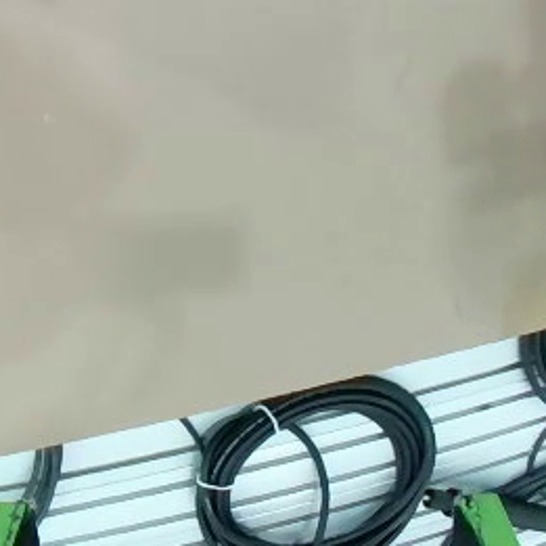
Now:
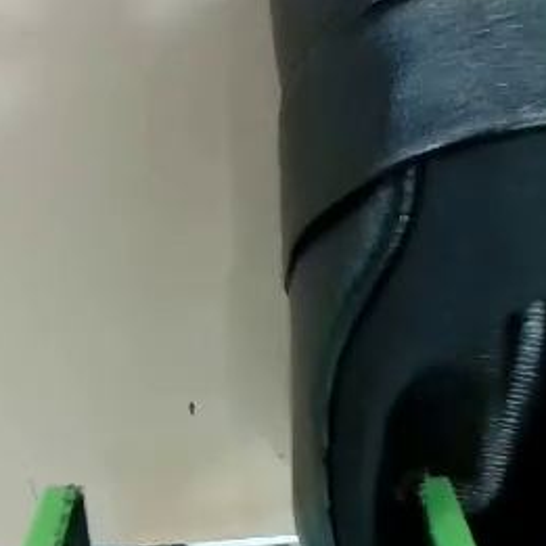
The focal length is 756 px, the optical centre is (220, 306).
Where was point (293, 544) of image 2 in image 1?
[494, 403]
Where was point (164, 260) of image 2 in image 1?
[539, 142]
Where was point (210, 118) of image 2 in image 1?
out of view
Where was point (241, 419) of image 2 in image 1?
out of view
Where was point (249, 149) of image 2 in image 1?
out of view
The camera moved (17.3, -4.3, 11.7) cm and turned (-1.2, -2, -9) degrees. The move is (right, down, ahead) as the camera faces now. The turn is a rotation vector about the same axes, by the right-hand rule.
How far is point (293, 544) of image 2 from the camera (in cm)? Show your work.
Match in image 1: (494, 403)
Lens distortion: too large to triangulate
Depth ~ 42.7 cm
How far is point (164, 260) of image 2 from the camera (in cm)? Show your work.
Match in image 1: (539, 142)
Lens distortion: too large to triangulate
Depth ~ 18.0 cm
